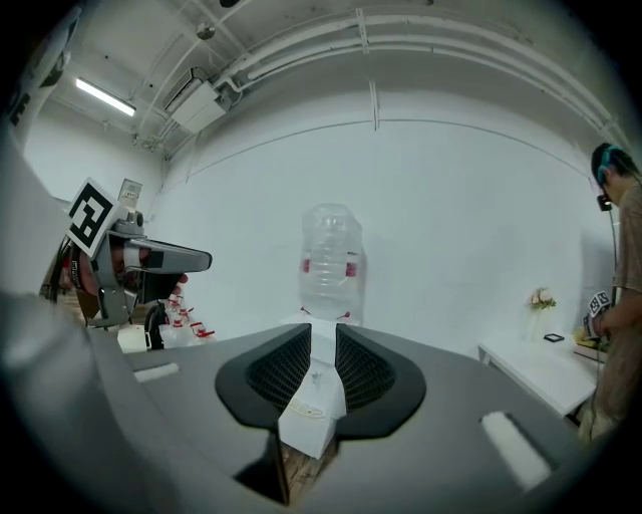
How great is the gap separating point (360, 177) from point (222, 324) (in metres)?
1.55

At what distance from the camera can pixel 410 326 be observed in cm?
66.4

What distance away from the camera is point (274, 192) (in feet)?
3.47

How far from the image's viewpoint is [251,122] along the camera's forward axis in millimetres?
1370

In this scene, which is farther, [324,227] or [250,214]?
[250,214]

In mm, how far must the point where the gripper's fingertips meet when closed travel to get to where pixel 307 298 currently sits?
536

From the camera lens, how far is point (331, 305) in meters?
0.58

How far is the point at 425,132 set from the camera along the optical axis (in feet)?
2.41

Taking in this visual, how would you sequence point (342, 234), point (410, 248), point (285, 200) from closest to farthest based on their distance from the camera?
point (342, 234)
point (410, 248)
point (285, 200)

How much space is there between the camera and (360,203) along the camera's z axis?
0.83 meters

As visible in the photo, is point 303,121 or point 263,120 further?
point 263,120

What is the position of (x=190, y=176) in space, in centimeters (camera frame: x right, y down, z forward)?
(-200.4, -114.0, 173.4)

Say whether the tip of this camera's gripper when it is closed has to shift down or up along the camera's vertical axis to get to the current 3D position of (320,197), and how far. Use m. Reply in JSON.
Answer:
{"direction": "up", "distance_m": 0.392}

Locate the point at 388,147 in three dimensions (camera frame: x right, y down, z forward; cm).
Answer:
(42.7, -66.4, 81.2)

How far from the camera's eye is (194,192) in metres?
1.57

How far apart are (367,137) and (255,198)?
3.108ft

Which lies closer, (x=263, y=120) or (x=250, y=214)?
(x=250, y=214)

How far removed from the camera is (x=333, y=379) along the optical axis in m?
0.47

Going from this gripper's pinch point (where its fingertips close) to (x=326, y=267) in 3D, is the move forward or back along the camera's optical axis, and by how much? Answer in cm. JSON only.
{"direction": "forward", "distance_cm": 47.5}

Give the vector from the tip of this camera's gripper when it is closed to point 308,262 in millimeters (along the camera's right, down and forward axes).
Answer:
(-48, -6, 514)

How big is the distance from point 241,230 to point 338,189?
81.1 cm

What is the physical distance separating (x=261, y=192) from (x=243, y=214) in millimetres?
235

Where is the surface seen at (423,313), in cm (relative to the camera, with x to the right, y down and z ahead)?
(51.7, 31.8, 65.2)

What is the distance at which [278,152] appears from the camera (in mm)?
1112

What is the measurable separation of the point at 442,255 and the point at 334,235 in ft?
1.90

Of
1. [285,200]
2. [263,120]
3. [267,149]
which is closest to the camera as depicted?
[285,200]
